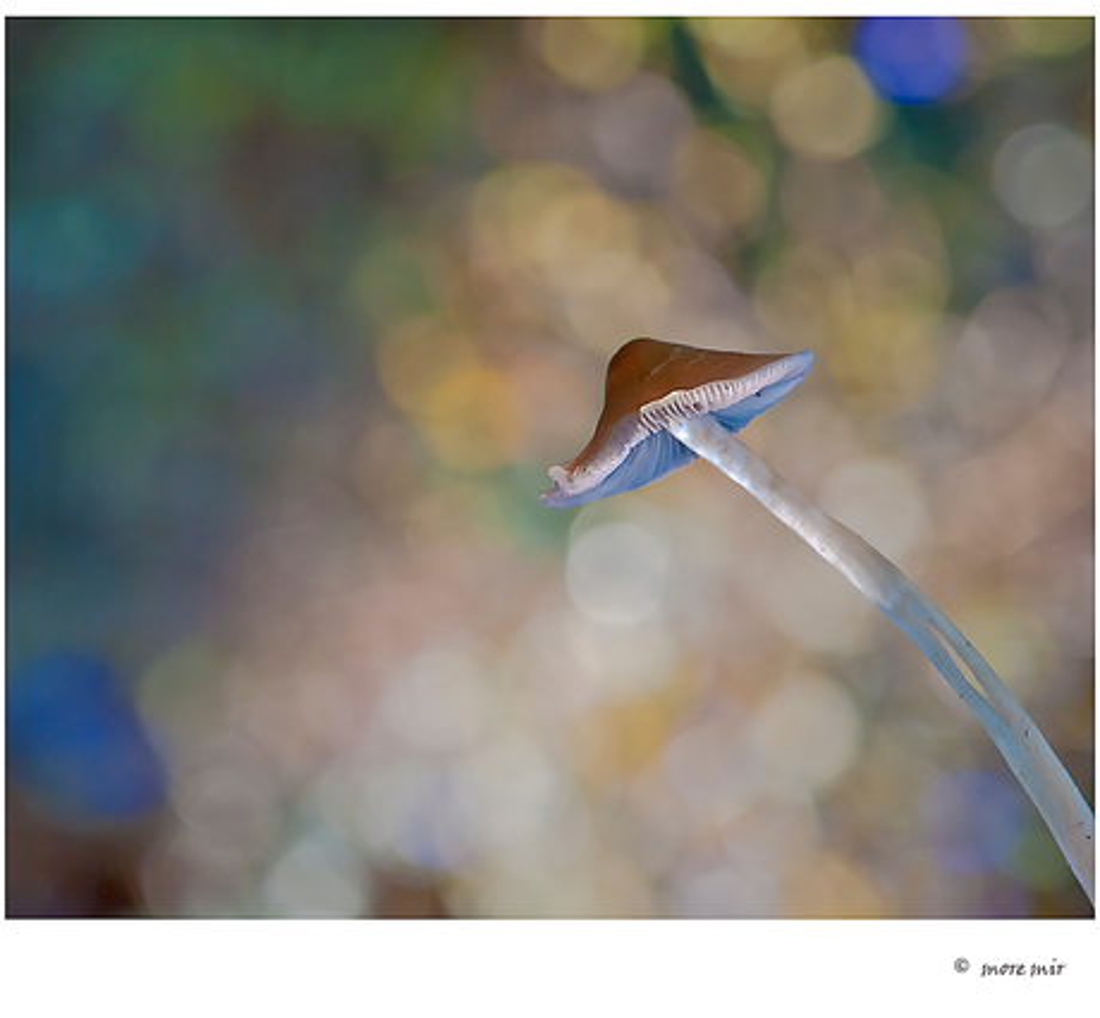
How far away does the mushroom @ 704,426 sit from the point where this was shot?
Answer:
~2.8 inches
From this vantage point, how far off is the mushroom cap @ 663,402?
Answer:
~2.7 inches
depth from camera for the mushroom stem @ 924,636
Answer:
~2.7 inches
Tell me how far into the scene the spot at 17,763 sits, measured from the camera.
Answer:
~4.2 inches
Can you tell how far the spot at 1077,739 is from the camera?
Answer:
~4.2 inches
